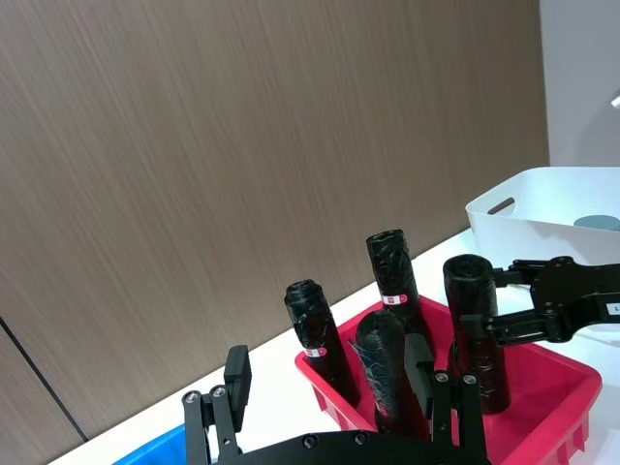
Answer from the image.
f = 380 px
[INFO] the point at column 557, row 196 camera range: 0.62 meters
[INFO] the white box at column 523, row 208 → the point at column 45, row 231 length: 0.70 meters
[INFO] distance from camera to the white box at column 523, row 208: 0.64 meters
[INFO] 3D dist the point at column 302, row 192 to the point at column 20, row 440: 0.49 meters
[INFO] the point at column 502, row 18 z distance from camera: 0.70 meters
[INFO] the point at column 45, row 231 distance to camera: 0.45 meters
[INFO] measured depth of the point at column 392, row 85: 0.63 meters
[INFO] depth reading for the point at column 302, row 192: 0.59 meters
